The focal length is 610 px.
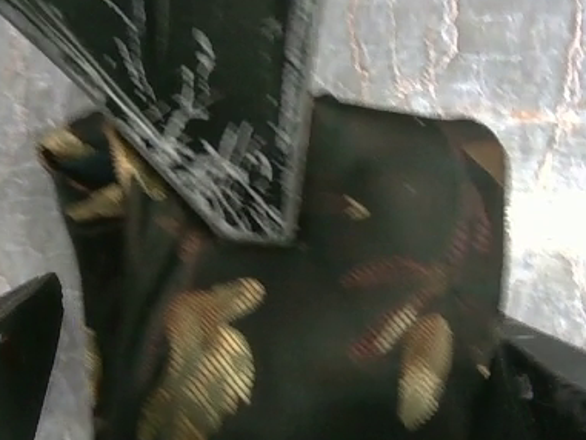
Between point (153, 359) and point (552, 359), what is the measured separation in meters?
0.060

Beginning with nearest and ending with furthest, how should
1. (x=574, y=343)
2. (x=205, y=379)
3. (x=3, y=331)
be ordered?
(x=205, y=379)
(x=3, y=331)
(x=574, y=343)

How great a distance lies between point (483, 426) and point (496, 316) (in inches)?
0.81

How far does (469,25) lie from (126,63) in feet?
0.492

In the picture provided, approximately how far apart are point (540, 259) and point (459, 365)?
0.114m

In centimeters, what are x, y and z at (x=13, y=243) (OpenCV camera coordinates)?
(-9.3, 0.8, 19.4)

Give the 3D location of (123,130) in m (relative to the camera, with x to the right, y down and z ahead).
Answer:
(-0.026, -0.014, 0.090)

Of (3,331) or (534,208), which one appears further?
(534,208)

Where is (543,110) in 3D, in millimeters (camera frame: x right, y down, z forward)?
(80, -35, 199)

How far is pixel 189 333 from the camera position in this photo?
0.090 metres

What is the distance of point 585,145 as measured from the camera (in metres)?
0.198

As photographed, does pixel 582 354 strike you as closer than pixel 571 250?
Yes

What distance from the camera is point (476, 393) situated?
0.097 m

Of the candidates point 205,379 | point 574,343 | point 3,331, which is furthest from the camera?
point 574,343

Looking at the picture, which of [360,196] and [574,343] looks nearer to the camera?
[360,196]

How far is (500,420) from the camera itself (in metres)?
0.099

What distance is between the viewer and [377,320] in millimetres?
91

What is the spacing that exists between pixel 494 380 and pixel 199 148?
0.060 meters

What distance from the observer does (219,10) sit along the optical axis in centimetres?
8.2

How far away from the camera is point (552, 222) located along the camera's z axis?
195 millimetres

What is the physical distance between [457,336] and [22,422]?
0.086m

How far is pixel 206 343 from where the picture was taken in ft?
0.294

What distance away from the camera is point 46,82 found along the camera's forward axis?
200mm
